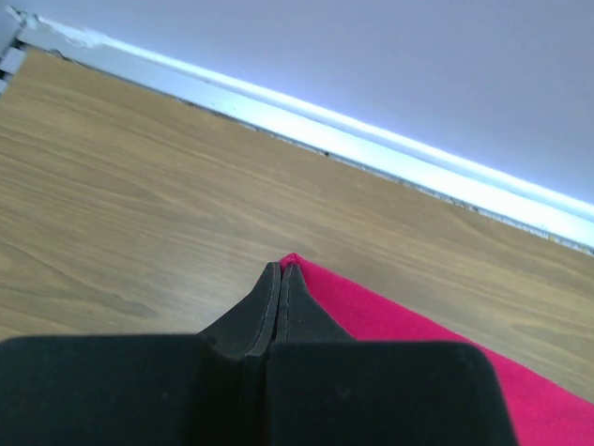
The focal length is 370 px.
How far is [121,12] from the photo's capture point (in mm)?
265

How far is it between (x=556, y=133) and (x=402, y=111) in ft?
0.314

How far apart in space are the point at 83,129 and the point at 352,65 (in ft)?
0.663

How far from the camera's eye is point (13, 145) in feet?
0.884

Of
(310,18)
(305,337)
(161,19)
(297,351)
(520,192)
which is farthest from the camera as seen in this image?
(520,192)

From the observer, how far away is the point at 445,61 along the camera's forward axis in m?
0.202

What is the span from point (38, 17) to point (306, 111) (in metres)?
0.239

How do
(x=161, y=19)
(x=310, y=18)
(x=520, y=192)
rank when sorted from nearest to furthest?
(x=310, y=18), (x=161, y=19), (x=520, y=192)

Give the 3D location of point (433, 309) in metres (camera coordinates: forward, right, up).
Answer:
(0.256, 0.096, -0.061)

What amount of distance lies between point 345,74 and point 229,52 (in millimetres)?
87

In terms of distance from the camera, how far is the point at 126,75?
0.960ft

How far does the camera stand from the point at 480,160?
0.277 m

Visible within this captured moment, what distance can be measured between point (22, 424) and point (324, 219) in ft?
0.794

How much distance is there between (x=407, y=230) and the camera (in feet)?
0.879

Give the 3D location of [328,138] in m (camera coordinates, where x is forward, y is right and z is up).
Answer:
(0.285, 0.025, 0.065)

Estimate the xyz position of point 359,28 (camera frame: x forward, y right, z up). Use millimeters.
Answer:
(202, 35, 107)

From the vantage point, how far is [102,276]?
0.251 m

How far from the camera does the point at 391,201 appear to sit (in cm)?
27.3

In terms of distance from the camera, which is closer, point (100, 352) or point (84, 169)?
point (100, 352)

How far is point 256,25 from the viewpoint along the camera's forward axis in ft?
0.750

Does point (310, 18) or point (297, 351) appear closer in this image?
point (297, 351)

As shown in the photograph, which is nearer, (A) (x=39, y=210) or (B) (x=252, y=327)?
(B) (x=252, y=327)

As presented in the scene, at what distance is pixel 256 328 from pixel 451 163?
0.248m
